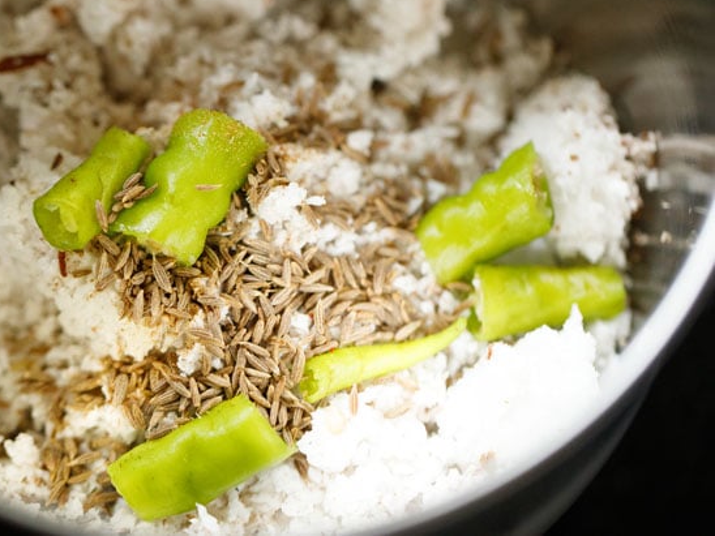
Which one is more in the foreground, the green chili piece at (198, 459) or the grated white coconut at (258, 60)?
the green chili piece
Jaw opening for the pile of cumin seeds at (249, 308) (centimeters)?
around 3.7 centimeters
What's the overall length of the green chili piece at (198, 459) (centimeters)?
around 1.7 centimeters
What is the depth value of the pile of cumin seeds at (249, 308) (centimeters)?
around 18.2 centimeters
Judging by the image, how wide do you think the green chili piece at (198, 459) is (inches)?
around 0.3 inches
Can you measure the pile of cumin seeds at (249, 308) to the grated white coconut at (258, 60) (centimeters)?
around 3.4 centimeters
